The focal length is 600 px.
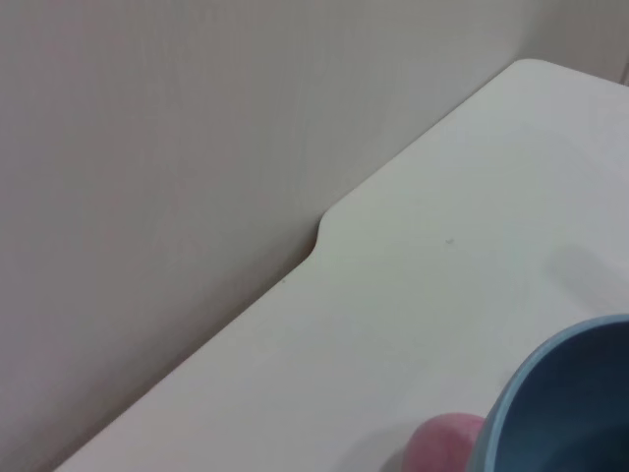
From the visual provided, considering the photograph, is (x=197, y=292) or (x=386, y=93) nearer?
(x=197, y=292)

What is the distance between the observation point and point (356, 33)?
42.5 cm

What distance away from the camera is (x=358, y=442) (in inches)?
13.96

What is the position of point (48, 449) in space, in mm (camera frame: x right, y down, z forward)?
(-159, 130, 371)

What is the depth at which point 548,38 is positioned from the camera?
746 mm

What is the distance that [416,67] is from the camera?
521mm

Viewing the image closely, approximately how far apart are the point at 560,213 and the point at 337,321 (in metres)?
0.224

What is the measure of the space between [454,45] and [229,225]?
295 mm

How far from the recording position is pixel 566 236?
48.7 centimetres

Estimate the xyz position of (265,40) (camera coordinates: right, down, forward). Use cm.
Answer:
(-2.5, -11.7, 35.6)

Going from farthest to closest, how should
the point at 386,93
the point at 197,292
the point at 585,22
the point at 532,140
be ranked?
the point at 585,22 > the point at 532,140 > the point at 386,93 > the point at 197,292

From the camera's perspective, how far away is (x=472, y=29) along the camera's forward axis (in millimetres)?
574

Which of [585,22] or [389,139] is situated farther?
[585,22]

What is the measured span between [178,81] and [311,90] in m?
0.120

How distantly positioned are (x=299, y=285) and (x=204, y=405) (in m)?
0.117

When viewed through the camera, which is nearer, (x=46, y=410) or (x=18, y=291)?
(x=18, y=291)

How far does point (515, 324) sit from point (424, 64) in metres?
0.242

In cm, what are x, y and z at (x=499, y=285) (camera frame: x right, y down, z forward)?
(14.3, 3.5, 44.8)

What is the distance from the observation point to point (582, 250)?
475 millimetres

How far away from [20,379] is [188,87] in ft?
0.599

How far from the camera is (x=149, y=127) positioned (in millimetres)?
317

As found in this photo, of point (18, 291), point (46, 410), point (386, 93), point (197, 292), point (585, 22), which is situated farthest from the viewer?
point (585, 22)

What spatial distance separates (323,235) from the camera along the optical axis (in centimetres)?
48.9
